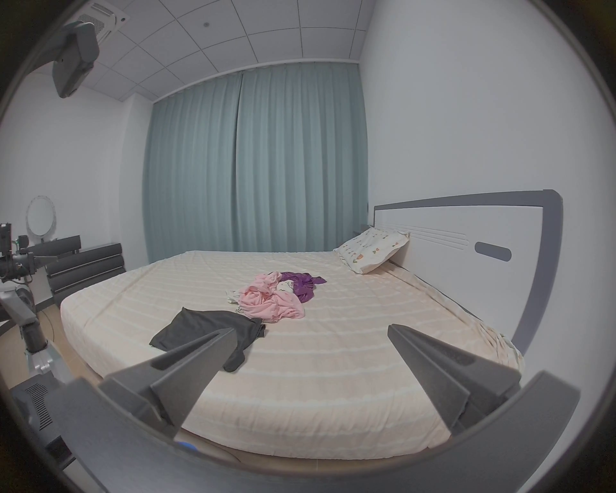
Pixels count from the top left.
What is the Euclidean distance between the surface at (355, 379) and the surface at (241, 373) (m)? Number only.
Answer:
0.270
Could you tell me how far apart the surface at (352, 184) and the surface at (345, 264) really are (m)? Number only.
Answer:
1.089
Compared with the surface at (379, 358), is the surface at (355, 379) closer to the camera?
Answer:
yes
Say the depth of the surface at (345, 264). In m, please. Number only.
Answer:
1.182
How far does the surface at (352, 184) lie from the point of view of this shot (m)? Number only.
Answer:
1.819
I need to know: is the surface at (349, 218) nearer the camera than the surface at (241, 373) is?
Answer:
no
How far is the surface at (185, 251) from me, looking through this camera (m)? Number only.
Answer:
2.025
